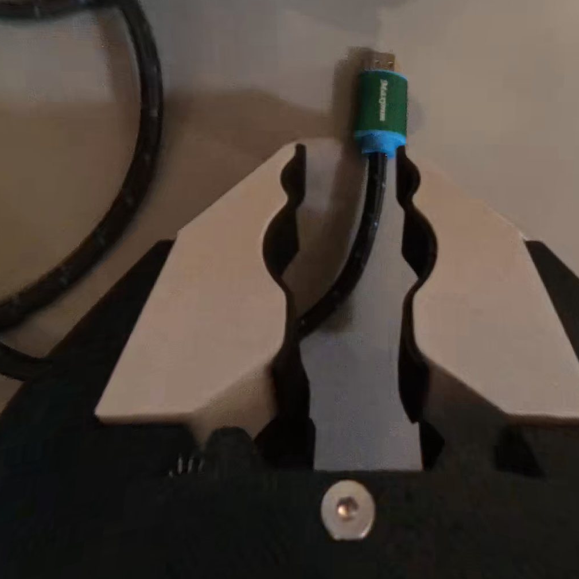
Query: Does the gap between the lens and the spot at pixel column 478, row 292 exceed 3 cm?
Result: yes
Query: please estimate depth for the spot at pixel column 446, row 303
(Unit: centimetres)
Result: around 8 cm
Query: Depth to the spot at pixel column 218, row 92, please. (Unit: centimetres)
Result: around 16 cm
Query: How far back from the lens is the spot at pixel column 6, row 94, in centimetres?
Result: around 15 cm
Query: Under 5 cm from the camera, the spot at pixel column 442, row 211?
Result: no
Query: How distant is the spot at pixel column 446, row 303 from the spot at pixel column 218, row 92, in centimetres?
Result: around 12 cm
